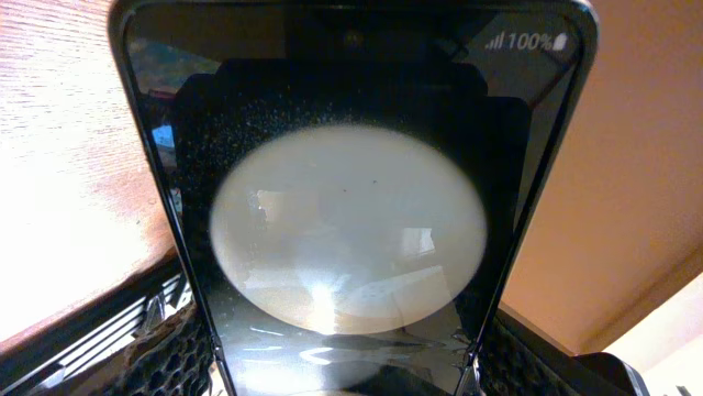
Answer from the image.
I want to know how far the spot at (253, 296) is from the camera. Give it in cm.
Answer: 8.5
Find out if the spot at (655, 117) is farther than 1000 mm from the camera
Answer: No.
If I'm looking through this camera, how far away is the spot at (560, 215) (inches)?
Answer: 31.4
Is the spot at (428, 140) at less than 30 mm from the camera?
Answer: No.
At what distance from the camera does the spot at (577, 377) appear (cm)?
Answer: 6.0
